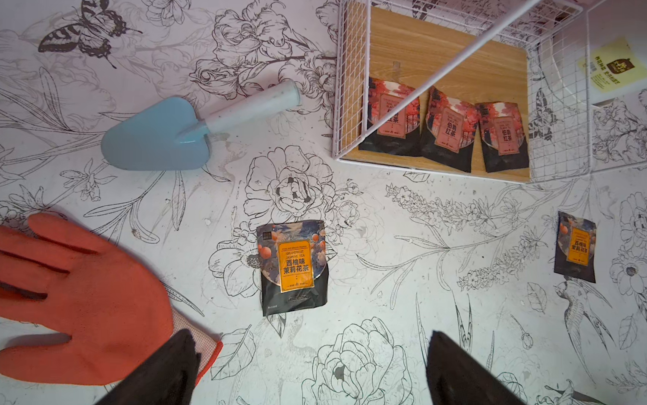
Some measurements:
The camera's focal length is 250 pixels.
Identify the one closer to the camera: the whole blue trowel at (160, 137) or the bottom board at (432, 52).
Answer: the whole blue trowel
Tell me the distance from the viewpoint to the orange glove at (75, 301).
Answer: about 21.3 centimeters
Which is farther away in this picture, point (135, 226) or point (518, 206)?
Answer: point (518, 206)
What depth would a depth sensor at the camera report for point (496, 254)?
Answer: about 36.1 centimeters
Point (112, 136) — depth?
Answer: about 23.0 centimeters
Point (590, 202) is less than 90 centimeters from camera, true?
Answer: yes
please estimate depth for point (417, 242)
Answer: about 32.8 centimeters
